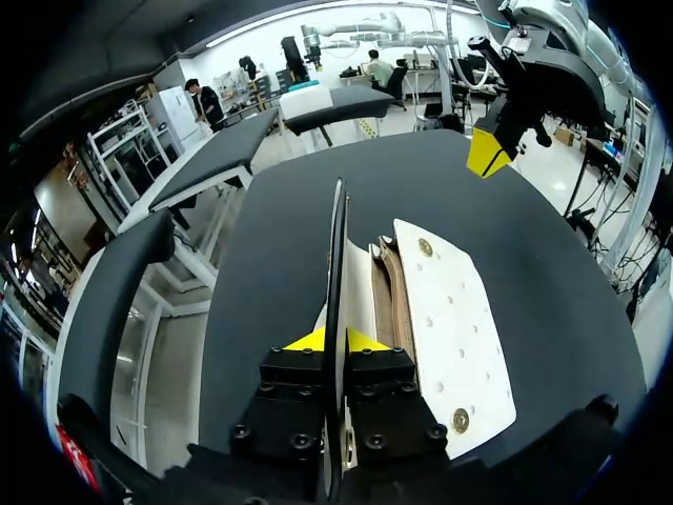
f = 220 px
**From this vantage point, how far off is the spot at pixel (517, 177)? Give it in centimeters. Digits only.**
38

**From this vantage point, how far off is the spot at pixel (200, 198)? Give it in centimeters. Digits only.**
273

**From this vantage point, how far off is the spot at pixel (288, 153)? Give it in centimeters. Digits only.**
283

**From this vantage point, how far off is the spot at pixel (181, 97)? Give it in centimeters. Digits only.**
293

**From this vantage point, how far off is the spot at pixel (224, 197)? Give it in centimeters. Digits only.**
238

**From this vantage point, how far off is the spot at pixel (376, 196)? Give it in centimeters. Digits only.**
43

